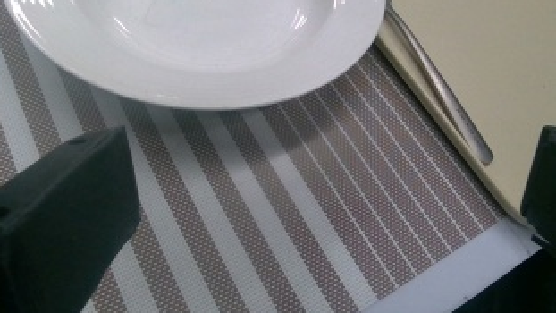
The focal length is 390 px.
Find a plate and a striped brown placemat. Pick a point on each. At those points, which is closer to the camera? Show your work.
Plate: pixel (188, 34), depth ≈ 23.5 cm
Striped brown placemat: pixel (311, 195), depth ≈ 20.9 cm
Comparison: 20.9 < 23.5
Closer: striped brown placemat
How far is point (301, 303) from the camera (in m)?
0.183
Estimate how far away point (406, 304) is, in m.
0.192
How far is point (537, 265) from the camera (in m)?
0.214
